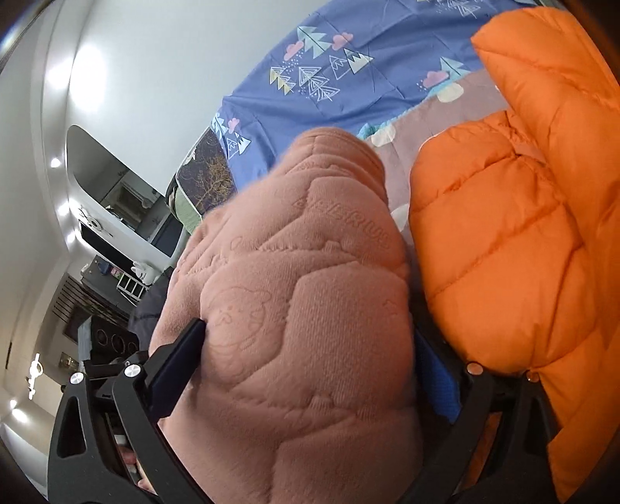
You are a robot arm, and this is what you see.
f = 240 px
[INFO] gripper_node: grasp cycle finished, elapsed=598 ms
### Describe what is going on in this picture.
A black gripper is close to a pink, quilted, plush piece of fabric, with a puffy orange quilted item beside it. Behind them are a blue cloth printed with trees and a dotted cover. The room looks tilted, with pale walls and bright ceiling lights.

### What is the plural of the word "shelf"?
The plural of "shelf" is "shelves".

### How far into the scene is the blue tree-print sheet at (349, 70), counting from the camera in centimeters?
Approximately 54.8 cm.

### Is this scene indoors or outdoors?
Indoors, in a lit room

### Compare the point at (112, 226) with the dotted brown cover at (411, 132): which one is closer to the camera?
The dotted brown cover at (411, 132).

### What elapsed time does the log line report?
598 ms

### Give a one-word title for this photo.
Fabrics

